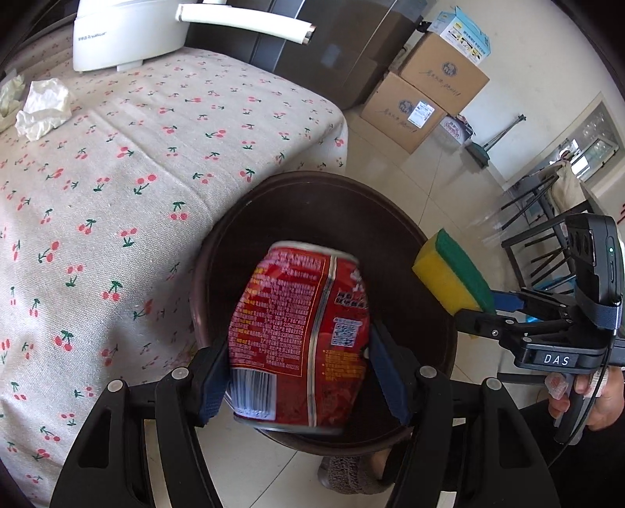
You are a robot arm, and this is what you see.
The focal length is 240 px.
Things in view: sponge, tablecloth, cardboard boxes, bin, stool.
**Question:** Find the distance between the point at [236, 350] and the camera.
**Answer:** Roughly 8.9 cm.

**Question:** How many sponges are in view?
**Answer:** There is one sponge.

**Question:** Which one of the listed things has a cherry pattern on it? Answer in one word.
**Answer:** Tablecloth

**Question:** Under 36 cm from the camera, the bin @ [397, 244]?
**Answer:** yes

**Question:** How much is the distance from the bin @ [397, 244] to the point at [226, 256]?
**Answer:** Estimated: 20.0 cm.

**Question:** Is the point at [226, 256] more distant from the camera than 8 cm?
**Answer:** yes

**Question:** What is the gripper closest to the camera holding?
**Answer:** A crushed red can

